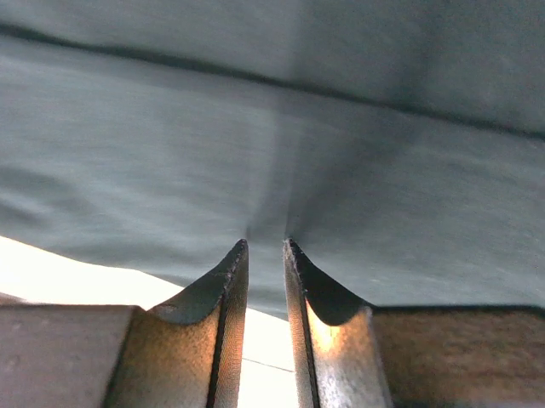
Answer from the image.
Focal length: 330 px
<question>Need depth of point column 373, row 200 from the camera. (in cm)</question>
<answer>11.6 cm</answer>
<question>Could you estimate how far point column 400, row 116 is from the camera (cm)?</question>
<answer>9.0 cm</answer>
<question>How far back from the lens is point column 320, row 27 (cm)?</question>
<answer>7.8 cm</answer>
